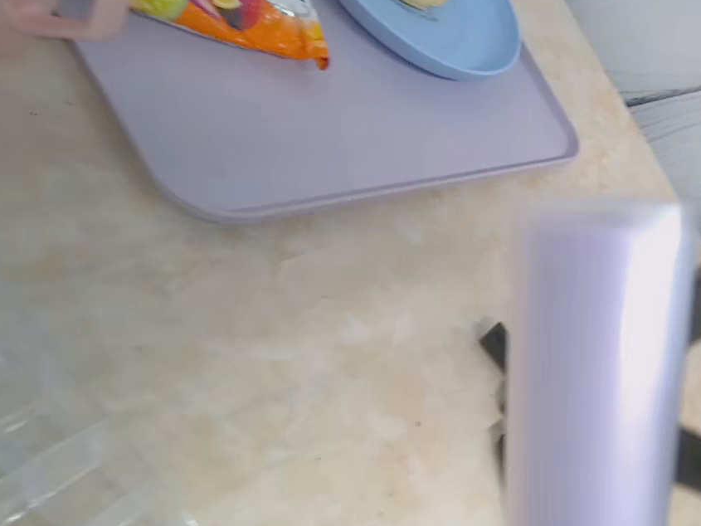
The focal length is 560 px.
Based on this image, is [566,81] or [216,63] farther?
[566,81]

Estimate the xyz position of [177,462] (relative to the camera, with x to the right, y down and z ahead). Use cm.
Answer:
(-7.3, 8.4, 27.4)

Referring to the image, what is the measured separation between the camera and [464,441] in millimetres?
332

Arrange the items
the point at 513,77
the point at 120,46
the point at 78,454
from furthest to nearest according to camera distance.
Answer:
the point at 513,77 > the point at 120,46 > the point at 78,454

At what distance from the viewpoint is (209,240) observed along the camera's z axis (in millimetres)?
340

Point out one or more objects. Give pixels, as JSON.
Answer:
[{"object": "lilac lipstick", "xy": [590, 462]}]

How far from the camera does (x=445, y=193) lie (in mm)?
436

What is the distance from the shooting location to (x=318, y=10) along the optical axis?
1.516ft

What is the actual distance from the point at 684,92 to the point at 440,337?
0.50 metres

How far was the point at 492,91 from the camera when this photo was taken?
51.8 cm

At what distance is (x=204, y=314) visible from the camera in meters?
0.32

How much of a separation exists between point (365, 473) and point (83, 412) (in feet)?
0.40

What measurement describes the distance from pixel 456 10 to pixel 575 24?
231 millimetres

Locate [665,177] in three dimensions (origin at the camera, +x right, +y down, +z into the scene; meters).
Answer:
(0.371, -0.106, 0.623)

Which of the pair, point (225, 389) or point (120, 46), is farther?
point (120, 46)

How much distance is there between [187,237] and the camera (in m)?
0.34

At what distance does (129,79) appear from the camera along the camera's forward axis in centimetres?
36.2

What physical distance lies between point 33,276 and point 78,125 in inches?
3.20
